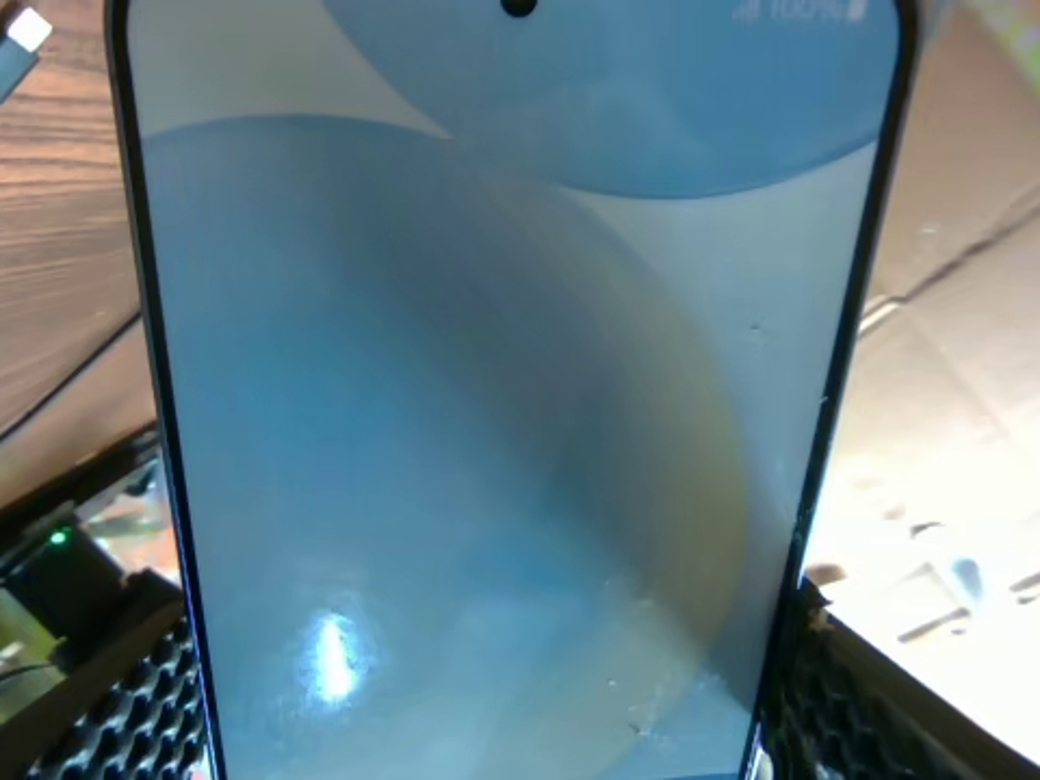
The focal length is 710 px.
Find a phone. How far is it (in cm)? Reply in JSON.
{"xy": [505, 209], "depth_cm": 7.3}
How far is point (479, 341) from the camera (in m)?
0.078
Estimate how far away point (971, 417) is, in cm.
83.8
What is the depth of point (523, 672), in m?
0.090
